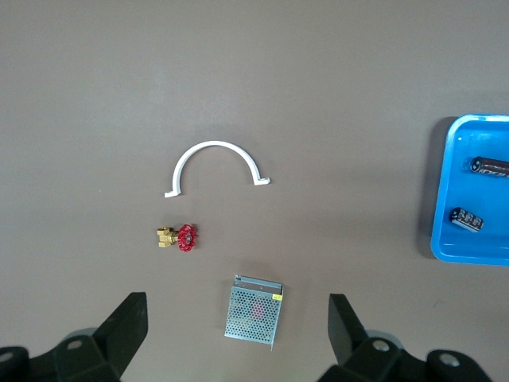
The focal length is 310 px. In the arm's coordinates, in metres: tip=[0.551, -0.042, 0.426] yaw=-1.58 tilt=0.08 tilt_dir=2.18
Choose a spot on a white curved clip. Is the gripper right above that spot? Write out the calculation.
White curved clip: at (258, 181)
Where the gripper would land: (267, 195)
Gap right in the image ≈ -0.014 m
Gap up in the image ≈ 0.031 m
Image right, in the arm's axes = (cos(yaw), sin(yaw)) = (cos(-1.58), sin(-1.58)) = (-0.009, -1.000)
Image up, in the arm's axes = (-sin(yaw), cos(yaw)) = (1.000, -0.009)
Move = gap right × image right + gap up × image up = -0.014 × (-0.009, -1.000) + 0.031 × (1.000, -0.009) = (0.031, 0.014) m
New position = tip + move = (0.551, -0.042) + (0.031, 0.014) = (0.582, -0.028) m
Distance to move = √(0.031² + 0.014²) = 0.034 m
Lined up (within 0.02 m)? 0.034 ≥ 0.02, so no
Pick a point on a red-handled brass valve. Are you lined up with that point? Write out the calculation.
Red-handled brass valve: at (184, 236)
Where the gripper would land: (267, 195)
Gap right in the image ≈ -0.153 m
Gap up in the image ≈ -0.070 m
Image right, in the arm's axes = (cos(yaw), sin(yaw)) = (cos(-1.58), sin(-1.58)) = (-0.009, -1.000)
Image up, in the arm's axes = (-sin(yaw), cos(yaw)) = (1.000, -0.009)
Move = gap right × image right + gap up × image up = -0.153 × (-0.009, -1.000) + (-0.070) × (1.000, -0.009) = (-0.069, 0.154) m
New position = tip + move = (0.551, -0.042) + (-0.069, 0.154) = (0.482, 0.112) m
Distance to move = √((-0.069)² + 0.154²) = 0.169 m
Lined up (within 0.02 m)? 0.169 ≥ 0.02, so no
